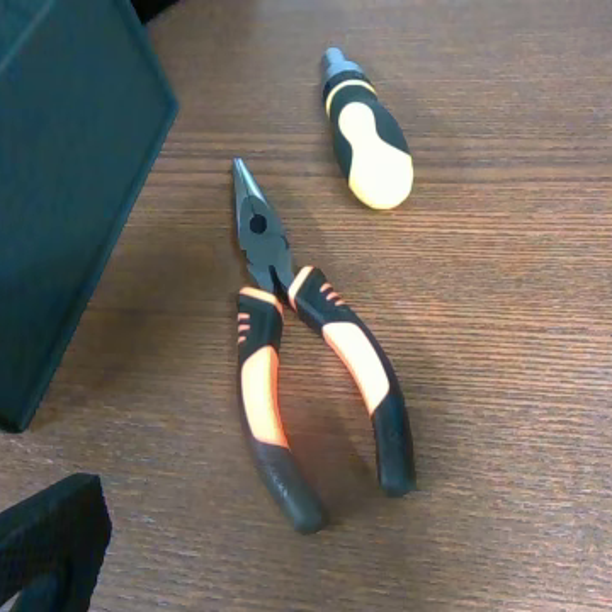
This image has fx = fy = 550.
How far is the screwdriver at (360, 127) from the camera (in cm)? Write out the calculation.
Actual size: about 2.6 cm
Edge pixels: (333, 140), (390, 114)
Size in the image = sqrt((390 - 333)^2 + (140 - 114)^2) = 63 px
Depth = focal length * actual size / size in the image = 550 * 2.6 / 63 = 22.7 cm
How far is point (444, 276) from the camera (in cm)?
22.1
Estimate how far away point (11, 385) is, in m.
0.201
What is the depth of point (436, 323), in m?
0.210
